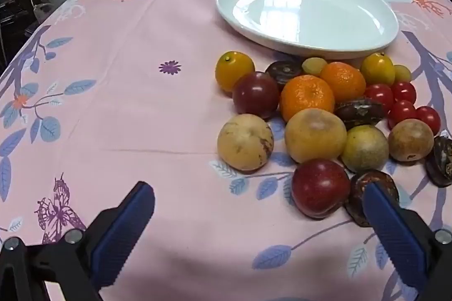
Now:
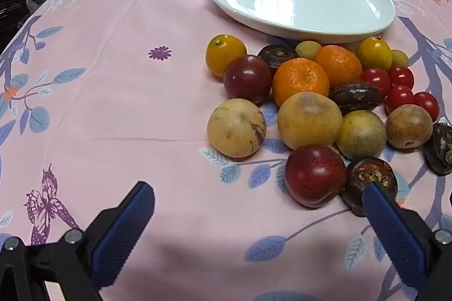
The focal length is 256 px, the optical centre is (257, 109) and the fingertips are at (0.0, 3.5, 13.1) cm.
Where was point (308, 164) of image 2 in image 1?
[314, 177]
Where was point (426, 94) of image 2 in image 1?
[428, 108]
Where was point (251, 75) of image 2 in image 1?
[259, 91]
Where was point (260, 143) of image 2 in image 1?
[268, 156]
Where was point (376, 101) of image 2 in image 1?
[379, 116]
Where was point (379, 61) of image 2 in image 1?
[383, 77]
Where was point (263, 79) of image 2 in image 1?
[271, 95]
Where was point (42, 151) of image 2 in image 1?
[53, 159]
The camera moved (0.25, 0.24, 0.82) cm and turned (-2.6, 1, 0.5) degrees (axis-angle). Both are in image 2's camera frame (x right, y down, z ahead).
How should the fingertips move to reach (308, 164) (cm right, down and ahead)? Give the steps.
In image 1: (314, 177)
Lens distortion: small
Without the rotation = (314, 177) rotated by (2.6, -1, -0.5) degrees = (309, 164)
Disparity in x = 309 - 308 = 1 px, too small to triangulate
Estimated depth ≈ 14.4 cm
Right of the camera = (x - centre x) · depth / focal length = (308 - 257) · 14.4 / 256 = 2.9 cm
Down from the camera = (y - centre y) · depth / focal length = (164 - 109) · 14.4 / 256 = 3.1 cm
From the fingertips = (right, down, depth) - fingertips = (2.9, 3.1, 14.4) - (0.0, 3.5, 13.1) = (2.9, -0.4, 1.3) cm
Between the fingers? maybe
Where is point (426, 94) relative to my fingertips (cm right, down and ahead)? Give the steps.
In image 1: (428, 108)
Lens distortion: too large to triangulate
Estimated depth ≈ 20.2 cm
Right of the camera ≈ 15.8 cm
Down from the camera ≈ -1.5 cm
From the fingertips = (right, down, depth) - fingertips = (15.8, -1.5, 20.2) - (0.0, 3.5, 13.1) = (15.8, -5.0, 7.1) cm
Between the fingers? no
